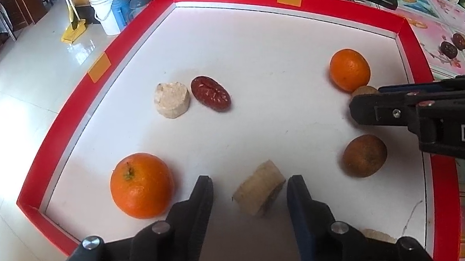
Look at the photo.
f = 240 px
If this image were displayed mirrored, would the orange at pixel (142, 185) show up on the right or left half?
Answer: right
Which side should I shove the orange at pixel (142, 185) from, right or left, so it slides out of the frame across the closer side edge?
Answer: right
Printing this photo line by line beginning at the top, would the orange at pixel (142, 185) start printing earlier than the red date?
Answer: no
